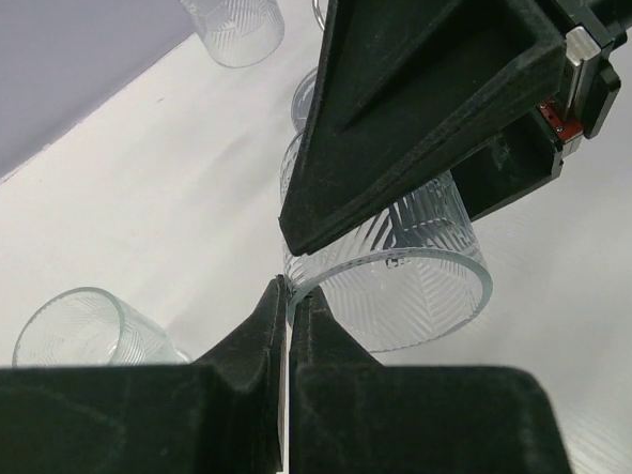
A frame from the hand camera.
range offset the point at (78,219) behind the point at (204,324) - 83 mm
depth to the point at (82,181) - 466 mm
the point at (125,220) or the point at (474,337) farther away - the point at (125,220)
